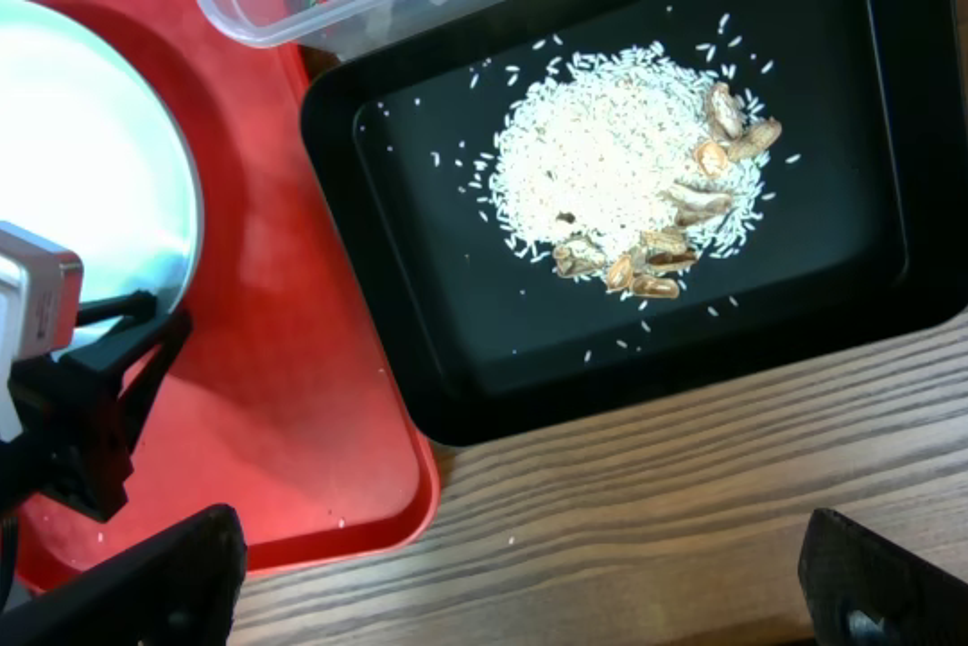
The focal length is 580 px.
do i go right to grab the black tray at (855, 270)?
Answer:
Yes
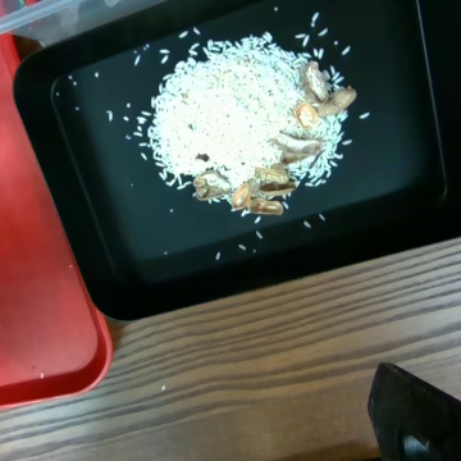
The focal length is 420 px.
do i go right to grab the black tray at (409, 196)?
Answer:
Yes
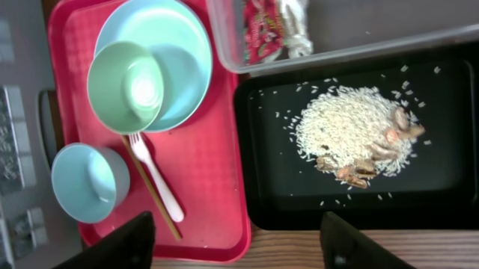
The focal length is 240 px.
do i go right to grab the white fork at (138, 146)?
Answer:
No
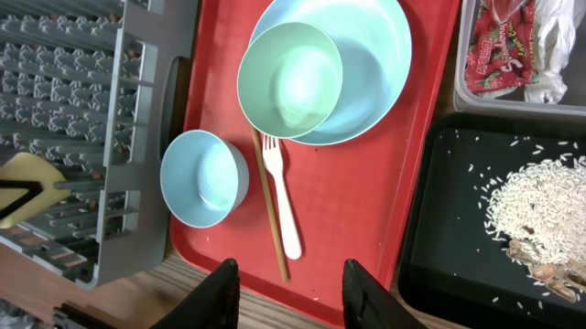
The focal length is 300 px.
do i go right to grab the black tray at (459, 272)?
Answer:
Yes
